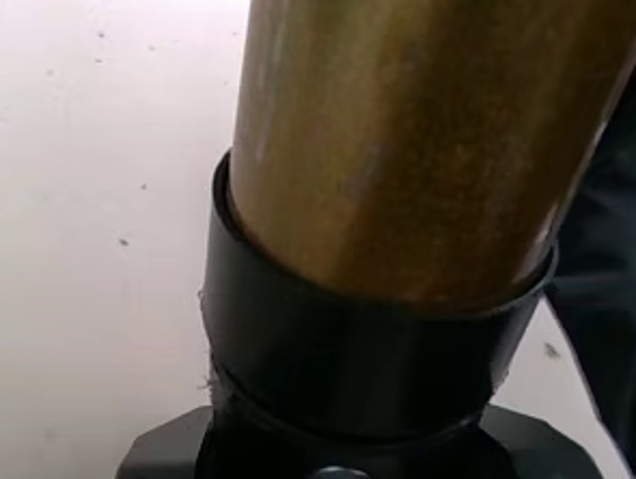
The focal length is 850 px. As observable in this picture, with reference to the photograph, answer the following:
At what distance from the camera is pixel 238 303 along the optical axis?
0.239 feet

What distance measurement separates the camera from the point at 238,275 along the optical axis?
0.072m

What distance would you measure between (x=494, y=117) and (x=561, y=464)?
0.033m

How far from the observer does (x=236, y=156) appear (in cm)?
7.1

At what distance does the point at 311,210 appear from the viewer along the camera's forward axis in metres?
0.065

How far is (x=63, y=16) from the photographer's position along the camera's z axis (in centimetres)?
21.0

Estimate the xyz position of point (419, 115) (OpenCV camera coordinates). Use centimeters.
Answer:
(0.7, -0.8, 6.0)

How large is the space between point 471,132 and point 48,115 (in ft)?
0.448

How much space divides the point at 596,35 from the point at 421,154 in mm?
13

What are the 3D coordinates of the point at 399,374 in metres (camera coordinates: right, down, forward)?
(0.007, 0.011, 0.070)

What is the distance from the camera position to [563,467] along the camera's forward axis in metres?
0.075

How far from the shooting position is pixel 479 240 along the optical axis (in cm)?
6.5

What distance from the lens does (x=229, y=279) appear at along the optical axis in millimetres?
73

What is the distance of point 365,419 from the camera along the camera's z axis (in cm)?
7.3

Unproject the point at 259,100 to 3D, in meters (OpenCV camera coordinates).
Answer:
(-0.005, -0.010, 0.066)
